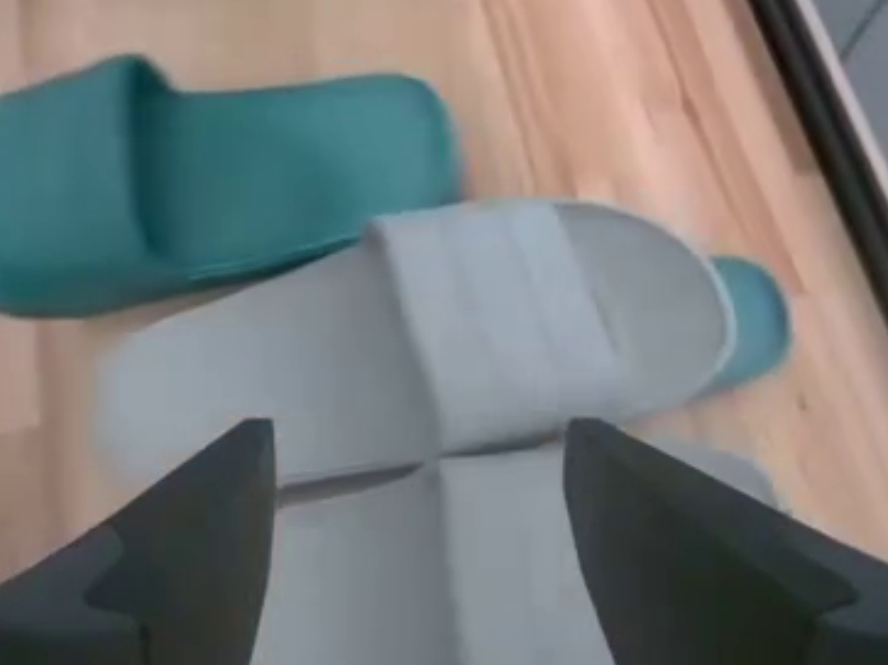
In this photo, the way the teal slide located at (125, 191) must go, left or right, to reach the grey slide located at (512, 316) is right.
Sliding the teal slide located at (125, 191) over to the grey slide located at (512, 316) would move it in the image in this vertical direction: down.
